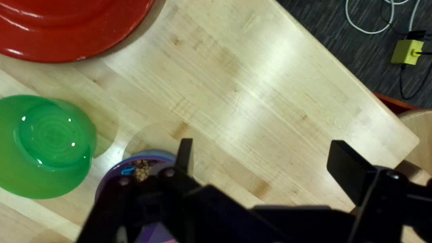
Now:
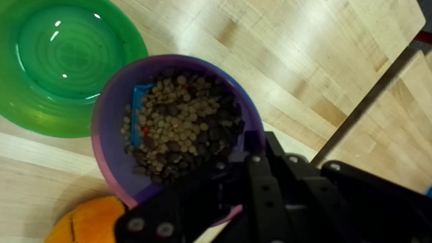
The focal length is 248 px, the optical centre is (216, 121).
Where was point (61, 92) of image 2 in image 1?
[42, 160]
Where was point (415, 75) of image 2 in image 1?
hidden
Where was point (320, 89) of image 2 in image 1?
[286, 194]
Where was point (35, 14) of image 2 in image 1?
[34, 107]
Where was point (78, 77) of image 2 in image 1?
[56, 151]
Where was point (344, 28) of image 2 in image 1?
[306, 138]
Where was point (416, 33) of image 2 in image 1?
[409, 151]
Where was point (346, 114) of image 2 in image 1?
hidden
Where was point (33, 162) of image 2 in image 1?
[16, 208]
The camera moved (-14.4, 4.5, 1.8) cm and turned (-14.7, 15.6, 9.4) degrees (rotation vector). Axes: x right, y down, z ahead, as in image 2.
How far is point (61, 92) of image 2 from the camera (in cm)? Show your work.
Same point in image 1: (42, 160)
Lens distortion: small
With the camera's turn undone = (42, 160) rotated by (14.7, -15.6, -9.4) degrees = (-72, 139)
Parallax in x = -72 − 61 = -133 px
Pixels from centre = -72 − 216 = -288 px
Depth = (focal length × move right − pixels from centre × move ahead) / parallax = (248 × (-14.4) − (-288) × 1.8) / (-133) = (-3571.2 − (-518.4)) / (-133) = -3052.8 / (-133) = 23.0 cm
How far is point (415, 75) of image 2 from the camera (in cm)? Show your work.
Same point in image 1: hidden, so can't triangulate
Depth ≈ 42.9 cm
